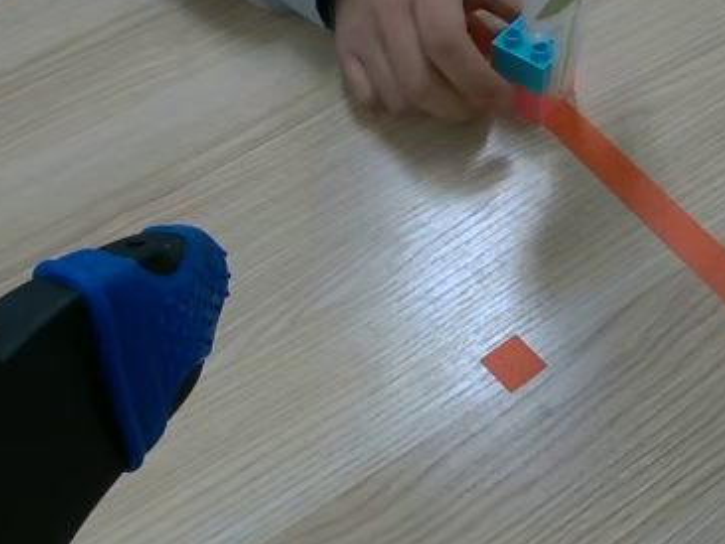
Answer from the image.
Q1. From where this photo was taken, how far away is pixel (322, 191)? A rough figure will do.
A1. 15 inches

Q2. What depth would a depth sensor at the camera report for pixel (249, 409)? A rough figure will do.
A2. 13 inches

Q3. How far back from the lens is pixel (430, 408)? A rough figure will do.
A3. 13 inches

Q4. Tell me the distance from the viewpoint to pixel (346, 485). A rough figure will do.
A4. 12 inches

